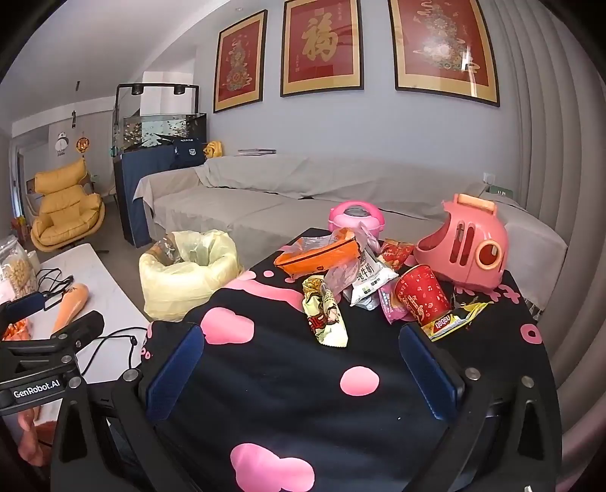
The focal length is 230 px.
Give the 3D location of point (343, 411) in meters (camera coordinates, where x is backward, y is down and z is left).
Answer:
(-0.195, 0.155, -0.042)

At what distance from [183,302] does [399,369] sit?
0.382 m

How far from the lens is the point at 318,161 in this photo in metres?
1.369

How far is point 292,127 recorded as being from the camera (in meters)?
1.626

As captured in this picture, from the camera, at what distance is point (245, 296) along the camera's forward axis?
379 mm

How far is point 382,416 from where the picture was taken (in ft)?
0.606

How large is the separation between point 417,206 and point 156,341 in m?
1.235

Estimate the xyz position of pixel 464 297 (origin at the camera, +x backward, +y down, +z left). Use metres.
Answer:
(-0.357, 0.076, -0.307)

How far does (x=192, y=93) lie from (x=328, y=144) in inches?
76.15

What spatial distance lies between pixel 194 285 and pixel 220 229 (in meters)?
0.768

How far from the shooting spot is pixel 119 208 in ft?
5.876

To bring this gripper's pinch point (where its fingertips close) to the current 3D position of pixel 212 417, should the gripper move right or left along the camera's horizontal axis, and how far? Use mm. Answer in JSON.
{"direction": "left", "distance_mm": 90}

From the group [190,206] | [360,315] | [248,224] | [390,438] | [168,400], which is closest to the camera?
[168,400]

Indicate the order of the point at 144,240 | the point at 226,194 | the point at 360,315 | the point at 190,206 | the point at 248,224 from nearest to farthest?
the point at 360,315
the point at 248,224
the point at 190,206
the point at 226,194
the point at 144,240

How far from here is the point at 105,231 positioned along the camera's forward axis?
2193mm

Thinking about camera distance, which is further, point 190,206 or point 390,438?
point 190,206

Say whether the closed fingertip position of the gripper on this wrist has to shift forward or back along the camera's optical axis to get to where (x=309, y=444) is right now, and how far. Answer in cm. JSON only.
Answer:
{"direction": "forward", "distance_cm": 3.2}

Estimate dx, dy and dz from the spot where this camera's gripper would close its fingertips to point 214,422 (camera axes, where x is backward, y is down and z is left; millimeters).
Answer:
(-46, 126, 87)

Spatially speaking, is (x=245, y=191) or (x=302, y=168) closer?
(x=302, y=168)

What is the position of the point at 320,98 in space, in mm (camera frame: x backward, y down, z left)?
(-1411, -1152, -139)

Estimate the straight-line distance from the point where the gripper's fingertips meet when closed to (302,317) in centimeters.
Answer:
21.6

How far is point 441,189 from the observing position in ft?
3.324

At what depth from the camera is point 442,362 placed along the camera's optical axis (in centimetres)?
6.9

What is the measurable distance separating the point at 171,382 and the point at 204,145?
245.6cm

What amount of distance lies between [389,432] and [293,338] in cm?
16.9

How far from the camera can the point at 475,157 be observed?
100.9cm

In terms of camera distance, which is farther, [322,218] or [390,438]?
[322,218]
